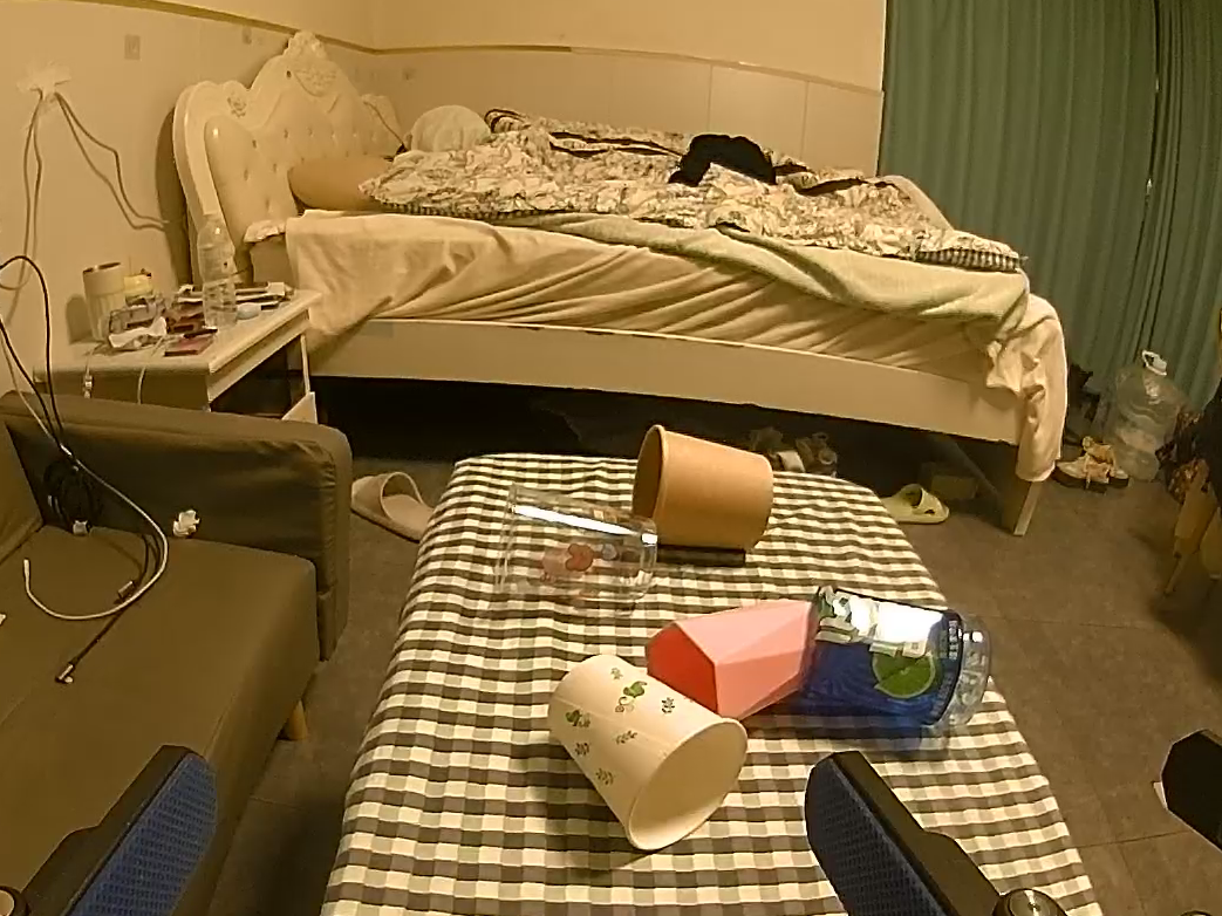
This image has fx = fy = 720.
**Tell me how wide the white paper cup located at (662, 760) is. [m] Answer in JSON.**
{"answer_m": 0.059}

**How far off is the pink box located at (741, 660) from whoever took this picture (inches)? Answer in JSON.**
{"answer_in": 13.8}

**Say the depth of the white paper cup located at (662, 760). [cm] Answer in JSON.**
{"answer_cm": 28.6}

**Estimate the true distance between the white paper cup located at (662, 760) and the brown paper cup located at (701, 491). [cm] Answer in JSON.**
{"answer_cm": 24.9}

